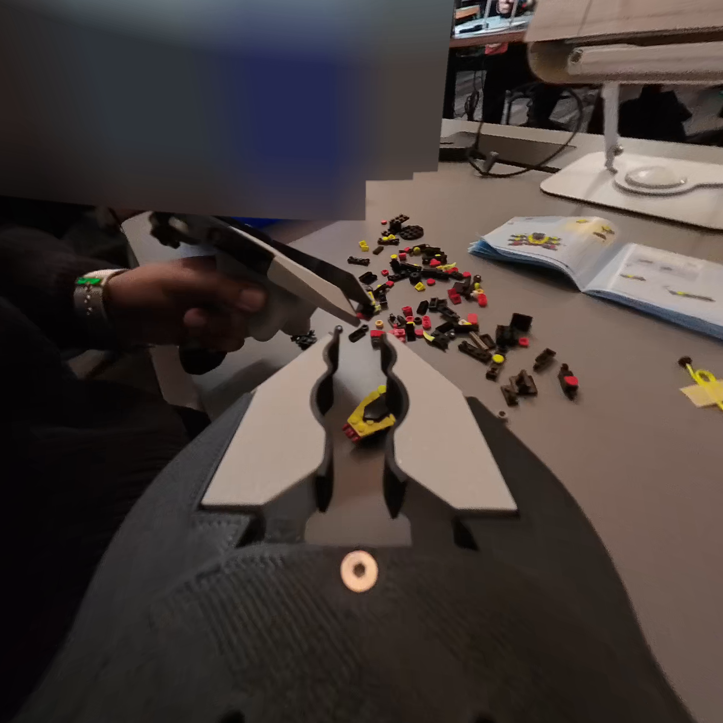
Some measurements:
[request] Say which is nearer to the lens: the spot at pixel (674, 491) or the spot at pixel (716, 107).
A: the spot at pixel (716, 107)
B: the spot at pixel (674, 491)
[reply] B: the spot at pixel (674, 491)
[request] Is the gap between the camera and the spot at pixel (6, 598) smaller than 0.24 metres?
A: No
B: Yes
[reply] B: Yes
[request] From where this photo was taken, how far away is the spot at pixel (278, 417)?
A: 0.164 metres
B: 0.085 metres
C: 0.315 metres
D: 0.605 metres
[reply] B: 0.085 metres
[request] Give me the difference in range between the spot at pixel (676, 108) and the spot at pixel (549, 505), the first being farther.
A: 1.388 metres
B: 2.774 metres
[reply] A: 1.388 metres
